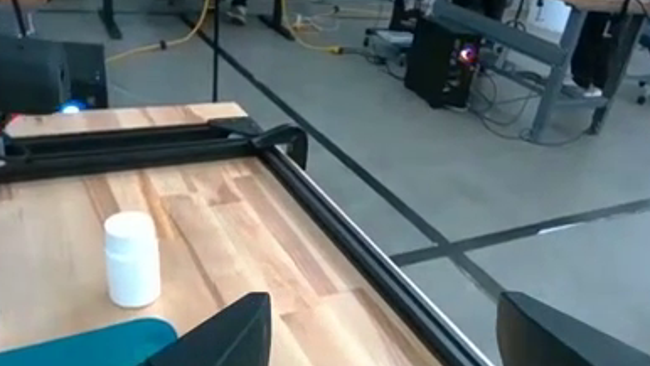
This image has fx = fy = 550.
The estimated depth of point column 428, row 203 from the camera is 2.51 meters.
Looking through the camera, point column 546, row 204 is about 2.64 meters away.
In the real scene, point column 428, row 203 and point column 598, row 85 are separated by 1.89 meters, point to point.
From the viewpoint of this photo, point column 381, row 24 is 5.38 meters away.
